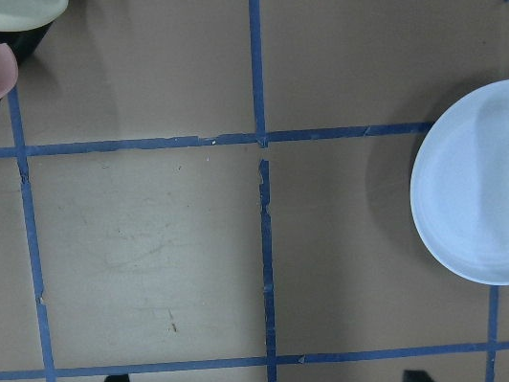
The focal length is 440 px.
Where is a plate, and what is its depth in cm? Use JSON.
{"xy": [471, 169], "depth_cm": 44.9}
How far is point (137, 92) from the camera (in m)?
0.433
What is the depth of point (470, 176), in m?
0.450
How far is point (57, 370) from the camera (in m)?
0.482
